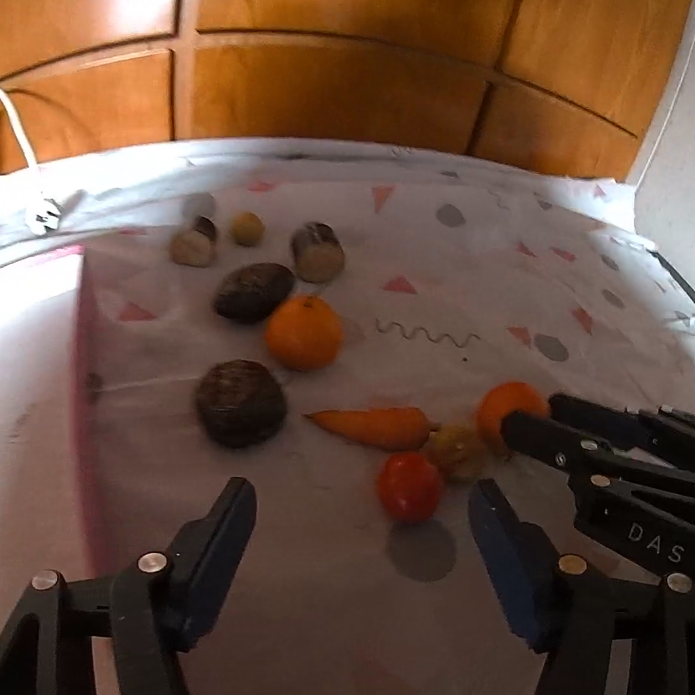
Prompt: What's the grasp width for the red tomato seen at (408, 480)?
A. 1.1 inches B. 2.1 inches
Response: A.

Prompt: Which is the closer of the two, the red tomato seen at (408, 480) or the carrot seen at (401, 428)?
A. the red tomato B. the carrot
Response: A.

